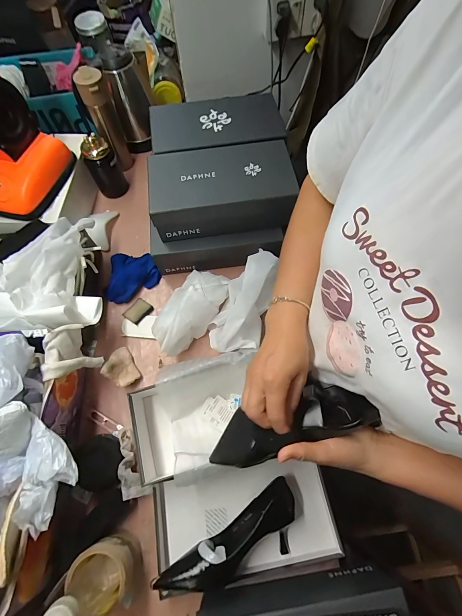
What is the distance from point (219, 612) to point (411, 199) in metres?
0.583

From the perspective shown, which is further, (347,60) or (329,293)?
(347,60)

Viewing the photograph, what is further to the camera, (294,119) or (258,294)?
(294,119)

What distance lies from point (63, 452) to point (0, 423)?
91mm

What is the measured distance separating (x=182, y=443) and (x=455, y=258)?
1.726 feet

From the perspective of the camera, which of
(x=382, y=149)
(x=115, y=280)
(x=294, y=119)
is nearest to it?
(x=382, y=149)

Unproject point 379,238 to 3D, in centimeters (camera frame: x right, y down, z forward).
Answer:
(12.4, -5.8, 23.7)

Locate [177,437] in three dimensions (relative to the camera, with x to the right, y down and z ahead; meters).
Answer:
(-0.105, 0.255, 0.559)

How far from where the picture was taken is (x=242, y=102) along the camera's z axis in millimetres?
712

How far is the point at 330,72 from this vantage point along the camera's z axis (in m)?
0.760

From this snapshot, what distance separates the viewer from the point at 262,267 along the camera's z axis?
58.5cm

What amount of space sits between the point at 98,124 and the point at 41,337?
23.88 inches

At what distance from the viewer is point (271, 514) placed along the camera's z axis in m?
0.472

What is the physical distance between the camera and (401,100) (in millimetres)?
219

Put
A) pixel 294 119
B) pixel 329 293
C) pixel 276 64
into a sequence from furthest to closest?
pixel 294 119 > pixel 276 64 > pixel 329 293

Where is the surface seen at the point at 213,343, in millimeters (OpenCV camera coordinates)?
(-35, 74, 581)

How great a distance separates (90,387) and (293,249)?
511mm

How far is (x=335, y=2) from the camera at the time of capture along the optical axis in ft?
2.127

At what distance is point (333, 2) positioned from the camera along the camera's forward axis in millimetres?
647

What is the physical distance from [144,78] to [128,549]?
109.0 centimetres

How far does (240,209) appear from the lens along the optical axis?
1.880ft

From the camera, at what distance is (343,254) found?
27.2 centimetres

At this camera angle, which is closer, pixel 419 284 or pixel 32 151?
pixel 419 284
